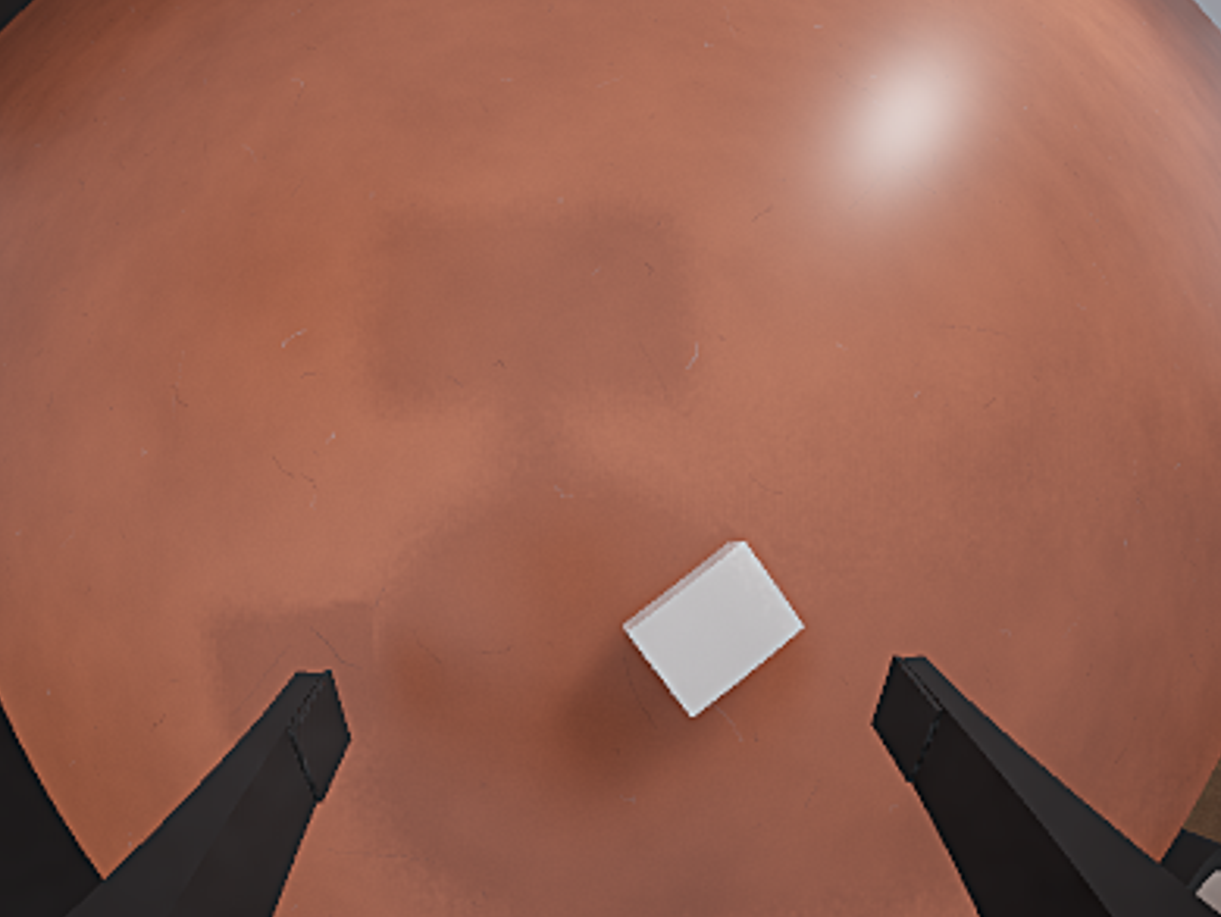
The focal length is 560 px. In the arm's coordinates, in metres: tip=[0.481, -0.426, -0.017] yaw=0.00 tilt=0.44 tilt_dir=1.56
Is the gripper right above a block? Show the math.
Block: at (715, 627)
Spot straight below the gripper: (611, 682)
Error right in the picture ~ 0.021 m
Error up in the picture ~ 0.014 m
Picture right, in the arm's axes = (cos(yaw), sin(yaw)) = (cos(0.00), sin(0.00)) = (1.000, 0.000)
Picture up, in the arm's axes = (-sin(yaw), cos(yaw)) = (0.000, 1.000)
Move = error right * picture right + error up * picture up = 0.021 * (1.000, 0.000) + 0.014 * (0.000, 1.000) = (0.021, 0.014) m
Target = tip + move = (0.481, -0.426) + (0.021, 0.014) = (0.502, -0.412) m
Distance to move = sqrt(0.021**2 + 0.014**2) = 0.025 m
Lined up (within 0.02 m)? 0.025 >= 0.02, so no
